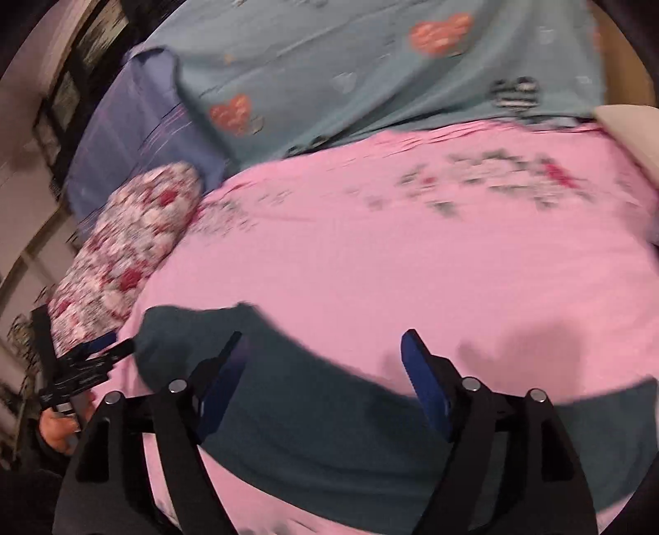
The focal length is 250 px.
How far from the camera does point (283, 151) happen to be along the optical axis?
665 millimetres

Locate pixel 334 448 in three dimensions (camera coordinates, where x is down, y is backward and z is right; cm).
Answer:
(14.7, -16.8, 0.7)

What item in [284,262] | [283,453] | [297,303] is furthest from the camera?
[284,262]

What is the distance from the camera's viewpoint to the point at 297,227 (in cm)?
43.8

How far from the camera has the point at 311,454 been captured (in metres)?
0.172

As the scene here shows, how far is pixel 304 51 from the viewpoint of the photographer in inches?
17.13

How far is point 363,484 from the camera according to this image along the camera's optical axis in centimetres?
13.8

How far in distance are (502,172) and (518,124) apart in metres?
0.224

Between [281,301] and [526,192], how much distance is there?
39.4 centimetres

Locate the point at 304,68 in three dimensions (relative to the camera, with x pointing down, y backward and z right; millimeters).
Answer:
(-483, -472, -52)

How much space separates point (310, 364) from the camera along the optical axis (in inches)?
9.10

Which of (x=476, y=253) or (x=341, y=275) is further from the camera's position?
(x=341, y=275)

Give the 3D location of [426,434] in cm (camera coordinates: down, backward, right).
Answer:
(12.4, -14.9, 7.5)

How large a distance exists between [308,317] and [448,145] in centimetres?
42.2

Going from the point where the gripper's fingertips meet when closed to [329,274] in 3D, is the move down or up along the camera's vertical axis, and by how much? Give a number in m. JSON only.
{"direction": "up", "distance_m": 0.029}

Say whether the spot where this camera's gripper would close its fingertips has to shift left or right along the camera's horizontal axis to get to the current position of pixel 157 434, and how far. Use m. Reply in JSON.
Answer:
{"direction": "left", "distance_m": 0.051}

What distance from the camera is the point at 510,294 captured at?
0.205m

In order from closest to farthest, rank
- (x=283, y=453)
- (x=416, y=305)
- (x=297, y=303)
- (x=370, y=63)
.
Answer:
(x=283, y=453), (x=416, y=305), (x=297, y=303), (x=370, y=63)

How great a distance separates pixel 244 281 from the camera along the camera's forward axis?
0.395m

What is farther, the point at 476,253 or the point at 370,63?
the point at 370,63

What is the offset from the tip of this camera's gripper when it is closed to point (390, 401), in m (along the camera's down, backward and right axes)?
(0.071, -0.052, 0.051)

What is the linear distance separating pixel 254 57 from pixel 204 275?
0.551m

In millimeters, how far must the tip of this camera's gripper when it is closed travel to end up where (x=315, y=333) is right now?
148

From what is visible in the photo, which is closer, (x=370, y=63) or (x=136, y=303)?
(x=370, y=63)

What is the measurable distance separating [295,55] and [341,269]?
53.6cm

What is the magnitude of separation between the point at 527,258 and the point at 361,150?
42.3cm

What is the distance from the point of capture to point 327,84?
1.621 feet
